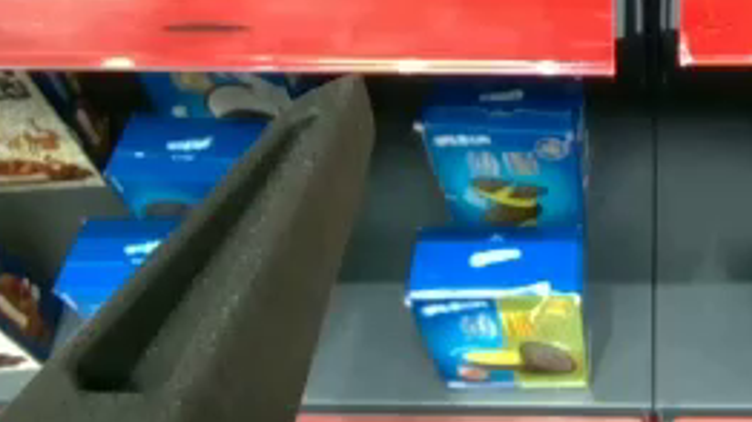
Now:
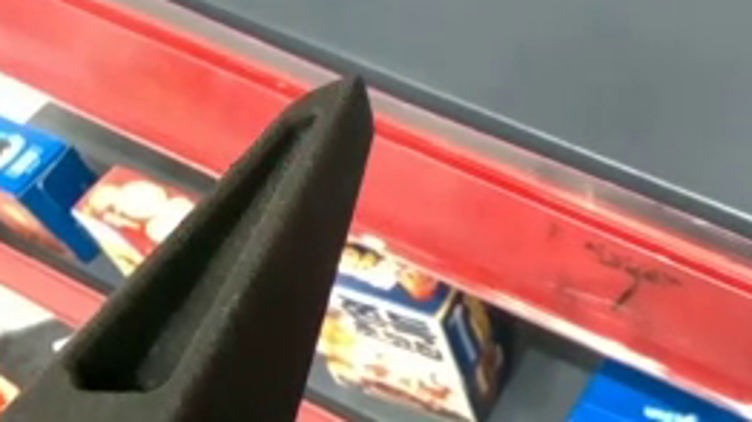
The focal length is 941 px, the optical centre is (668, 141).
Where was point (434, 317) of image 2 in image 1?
out of view
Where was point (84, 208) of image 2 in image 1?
out of view
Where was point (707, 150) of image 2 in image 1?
out of view
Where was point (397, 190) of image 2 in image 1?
out of view
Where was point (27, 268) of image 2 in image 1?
out of view
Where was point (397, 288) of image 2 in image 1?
out of view
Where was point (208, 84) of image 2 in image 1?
out of view
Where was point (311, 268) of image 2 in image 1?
on the gripper
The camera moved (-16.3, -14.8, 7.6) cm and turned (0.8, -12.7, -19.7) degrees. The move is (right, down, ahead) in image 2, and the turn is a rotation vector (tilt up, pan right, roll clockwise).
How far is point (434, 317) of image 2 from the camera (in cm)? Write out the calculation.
Same point in image 1: out of view, so can't triangulate
Depth ≈ 47.6 cm
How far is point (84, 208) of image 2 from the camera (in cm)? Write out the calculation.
Same point in image 1: out of view, so can't triangulate
Depth ≈ 61.4 cm
